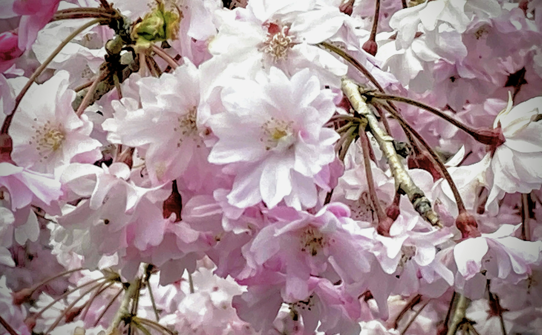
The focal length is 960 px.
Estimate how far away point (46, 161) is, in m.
0.31
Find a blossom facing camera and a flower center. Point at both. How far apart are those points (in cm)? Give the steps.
Blossom facing camera: pixel (275, 138), depth ≈ 27.6 cm
Flower center: pixel (47, 138), depth ≈ 30.4 cm
Offset in the image plane ≈ 7.2 cm
Depth offset = 30.4 - 27.6 = 2.8 cm
Total distance = √(offset in the image plane² + depth offset²) = √(7.2² + 2.8²) = 7.7 cm
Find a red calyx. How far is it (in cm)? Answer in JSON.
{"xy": [173, 203], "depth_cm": 29.2}
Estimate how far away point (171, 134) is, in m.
0.29
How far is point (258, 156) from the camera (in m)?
0.28
